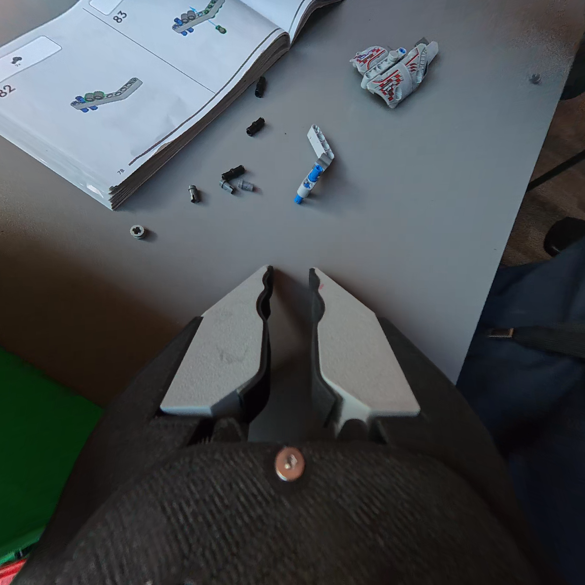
How much further from the camera does the grey table at (395, 253) appear to be than the grey bush at (138, 231)? Round it. Reply in plain English.

Relative to the camera, the grey table at (395, 253) is deeper than the grey bush at (138, 231) by 3 cm.

Can you estimate how far the grey table at (395, 253) is from point (353, 394)? Round it. Reply in plain English.

The straight-line distance between point (353, 394) and the grey table at (395, 253) is 13 cm.

Point (477, 75) closer than 13 cm to the lens? (yes/no)

No

So how far away from us is point (159, 314) in this picture? Round it. Reply in plain English.

Point (159, 314) is at a depth of 14 cm.

Tell me the distance between the camera and point (472, 219). Round it. Reply in plain English.

Seen from the camera, point (472, 219) lies at a depth of 19 cm.

From where the camera stands, is the open instruction booklet at (111, 79) or point (353, 394) closer? Reply in plain English.

Of point (353, 394) and the open instruction booklet at (111, 79), the one nearer the lens is point (353, 394).

Kindly provide the distance between the grey bush at (138, 231) and the open instruction booklet at (111, 79). Round it. Reply in plain English.

From the grey bush at (138, 231) to the open instruction booklet at (111, 79) it is 11 cm.

